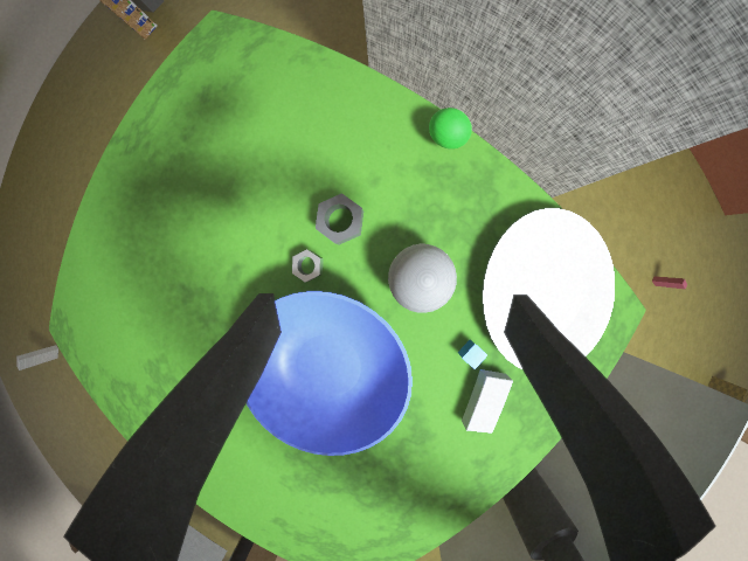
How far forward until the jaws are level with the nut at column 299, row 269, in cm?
13.3 cm

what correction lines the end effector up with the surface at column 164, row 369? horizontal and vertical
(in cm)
left: 27.2 cm / down: 15.8 cm

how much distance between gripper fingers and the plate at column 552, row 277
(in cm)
21.8 cm

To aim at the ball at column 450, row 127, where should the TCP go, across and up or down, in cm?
right: 5.2 cm / up: 8.6 cm

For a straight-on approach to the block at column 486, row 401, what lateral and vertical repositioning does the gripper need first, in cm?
right: 9.8 cm / down: 14.8 cm

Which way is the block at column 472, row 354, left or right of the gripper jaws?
right

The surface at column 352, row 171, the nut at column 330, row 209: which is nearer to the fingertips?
the nut at column 330, row 209

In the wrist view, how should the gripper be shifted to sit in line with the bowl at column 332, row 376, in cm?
left: 5.2 cm / down: 13.7 cm

